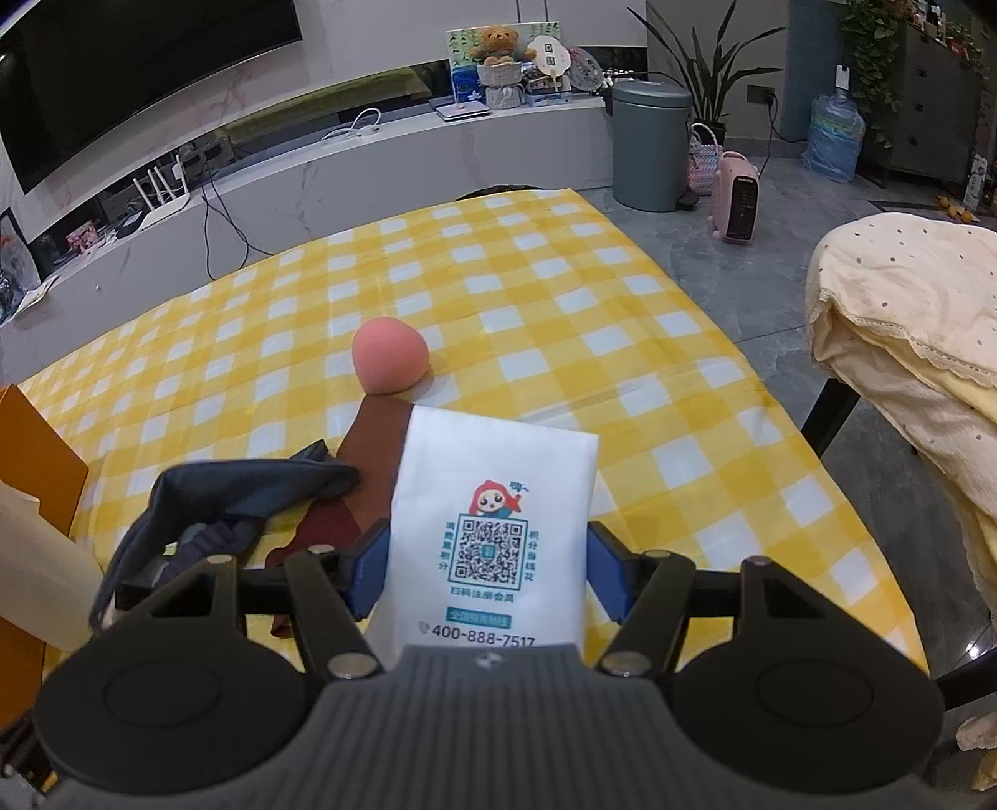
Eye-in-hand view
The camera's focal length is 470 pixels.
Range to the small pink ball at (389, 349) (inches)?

Seen from the camera, the small pink ball at (389, 349) lies at a depth of 11.0 in.

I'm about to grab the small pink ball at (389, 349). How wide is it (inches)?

The true width of the small pink ball at (389, 349) is 1.9 in.

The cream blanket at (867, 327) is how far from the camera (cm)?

From the viewpoint of this photo, the cream blanket at (867, 327) is 27.6 cm away.

